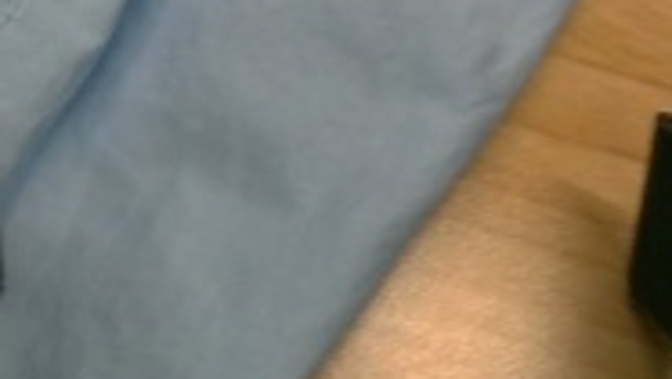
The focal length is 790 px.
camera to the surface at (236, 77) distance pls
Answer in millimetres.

97

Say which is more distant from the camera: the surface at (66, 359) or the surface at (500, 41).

surface at (500, 41)

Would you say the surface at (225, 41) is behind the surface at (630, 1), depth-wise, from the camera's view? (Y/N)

N

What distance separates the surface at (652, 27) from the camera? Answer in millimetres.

124

